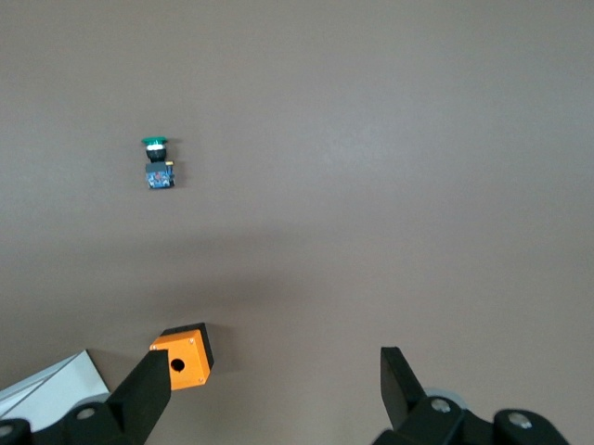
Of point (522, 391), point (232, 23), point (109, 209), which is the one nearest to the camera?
point (232, 23)

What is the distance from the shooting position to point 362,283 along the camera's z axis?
0.603 m

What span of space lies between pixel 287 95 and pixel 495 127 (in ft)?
1.100

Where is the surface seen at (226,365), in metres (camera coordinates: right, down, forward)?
(-0.126, 0.247, 0.623)

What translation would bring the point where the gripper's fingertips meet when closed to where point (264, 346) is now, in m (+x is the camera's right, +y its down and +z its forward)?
(-0.050, 0.151, 0.454)

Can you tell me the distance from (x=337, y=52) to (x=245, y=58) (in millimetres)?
143

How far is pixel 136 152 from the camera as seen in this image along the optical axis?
576 mm

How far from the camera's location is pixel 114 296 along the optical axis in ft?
1.988

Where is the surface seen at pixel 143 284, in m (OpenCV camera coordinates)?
(-0.263, 0.102, 0.604)

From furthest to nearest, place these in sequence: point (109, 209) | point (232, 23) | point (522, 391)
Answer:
1. point (522, 391)
2. point (109, 209)
3. point (232, 23)

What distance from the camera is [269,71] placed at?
559mm

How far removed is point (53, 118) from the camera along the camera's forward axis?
568 mm

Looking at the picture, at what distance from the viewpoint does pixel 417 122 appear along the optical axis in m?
0.569

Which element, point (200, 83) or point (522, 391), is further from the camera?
point (522, 391)

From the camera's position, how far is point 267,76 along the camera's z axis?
560 millimetres

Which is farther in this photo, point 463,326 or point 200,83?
point 463,326

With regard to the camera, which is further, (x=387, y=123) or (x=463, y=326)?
(x=463, y=326)

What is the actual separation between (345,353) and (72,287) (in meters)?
0.479

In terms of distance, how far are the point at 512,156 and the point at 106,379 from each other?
78.6 cm

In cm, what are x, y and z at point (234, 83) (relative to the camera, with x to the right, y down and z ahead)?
(-10.2, -22.0, 56.2)

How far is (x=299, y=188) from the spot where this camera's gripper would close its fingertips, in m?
0.435

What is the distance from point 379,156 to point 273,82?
0.667 feet

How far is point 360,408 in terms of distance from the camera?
2.079 feet

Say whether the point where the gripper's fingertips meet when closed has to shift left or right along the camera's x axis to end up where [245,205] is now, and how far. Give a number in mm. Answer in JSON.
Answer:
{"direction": "left", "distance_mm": 77}

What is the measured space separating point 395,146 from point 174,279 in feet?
1.396

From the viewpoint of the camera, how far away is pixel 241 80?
0.561 metres

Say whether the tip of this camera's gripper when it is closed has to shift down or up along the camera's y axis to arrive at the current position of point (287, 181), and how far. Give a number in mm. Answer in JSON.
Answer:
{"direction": "up", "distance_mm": 129}
